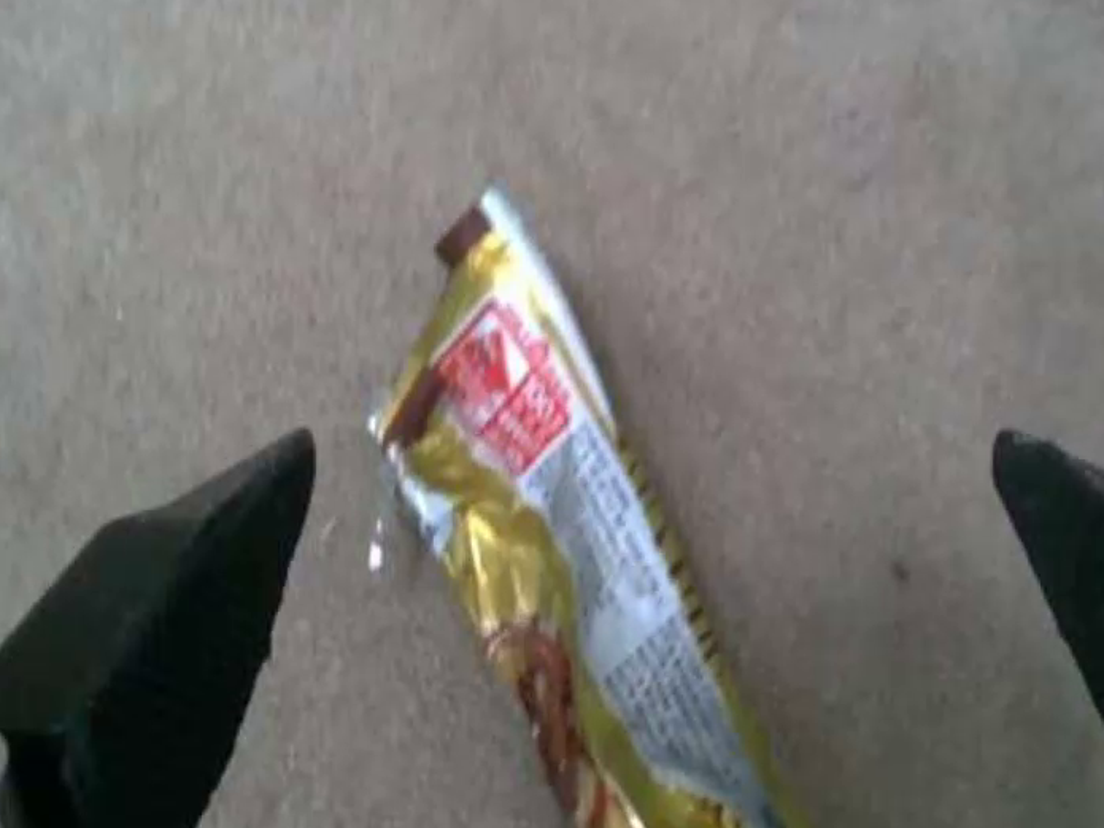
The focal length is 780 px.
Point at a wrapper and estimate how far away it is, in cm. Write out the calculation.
Position in the image: (583, 576)
Edges: (488, 652), (680, 564)
Apparent size = sqrt((680 - 488)**2 + (652 - 564)**2) = 211 px
Actual size ~ 4.8 cm
Depth = focal length * actual size / apparent size = 780 * 4.8 / 211 = 17.7 cm
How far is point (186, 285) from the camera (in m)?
0.214
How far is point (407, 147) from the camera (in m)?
0.228
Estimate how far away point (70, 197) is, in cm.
22.0
